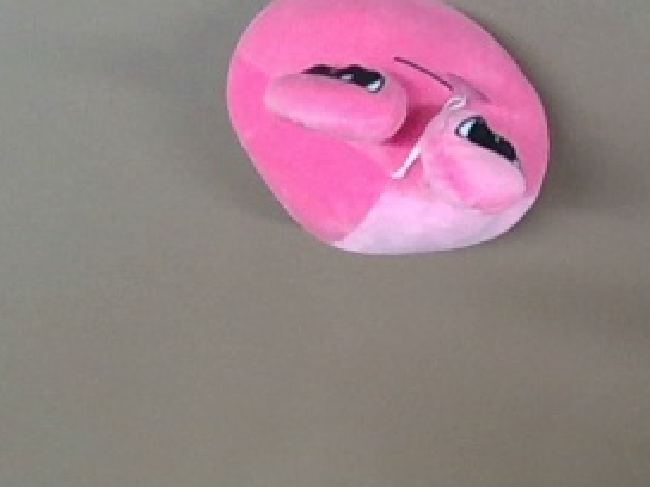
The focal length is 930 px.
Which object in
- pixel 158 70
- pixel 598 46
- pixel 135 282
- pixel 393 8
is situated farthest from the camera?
pixel 135 282

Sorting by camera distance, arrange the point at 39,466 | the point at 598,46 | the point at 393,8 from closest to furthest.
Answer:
the point at 393,8 → the point at 598,46 → the point at 39,466

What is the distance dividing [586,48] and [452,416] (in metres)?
0.270

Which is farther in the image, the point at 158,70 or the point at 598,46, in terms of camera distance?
the point at 158,70

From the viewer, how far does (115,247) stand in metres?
0.657

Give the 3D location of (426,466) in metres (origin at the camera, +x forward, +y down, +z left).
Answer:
(0.665, 0.161, -0.074)

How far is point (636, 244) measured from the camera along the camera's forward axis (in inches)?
23.32

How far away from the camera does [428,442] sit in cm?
66.0

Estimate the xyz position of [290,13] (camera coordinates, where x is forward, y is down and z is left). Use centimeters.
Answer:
(50.8, -12.5, 1.8)

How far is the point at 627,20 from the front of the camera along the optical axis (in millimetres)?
554

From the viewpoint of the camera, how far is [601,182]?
0.585m

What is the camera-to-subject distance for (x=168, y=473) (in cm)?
70.3

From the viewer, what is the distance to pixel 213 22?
23.64 inches

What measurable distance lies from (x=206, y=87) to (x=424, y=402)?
261mm

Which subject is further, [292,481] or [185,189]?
[292,481]

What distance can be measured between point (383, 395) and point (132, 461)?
7.71 inches

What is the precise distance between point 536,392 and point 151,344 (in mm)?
272

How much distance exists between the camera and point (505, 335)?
2.055 ft

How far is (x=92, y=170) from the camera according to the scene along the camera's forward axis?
64.4 centimetres

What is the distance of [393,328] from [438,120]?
0.766 ft

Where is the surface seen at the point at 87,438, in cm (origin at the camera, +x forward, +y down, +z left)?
(70.6, 14.2, 17.1)

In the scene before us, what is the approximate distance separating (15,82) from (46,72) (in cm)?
2.3

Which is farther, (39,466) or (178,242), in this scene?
(39,466)
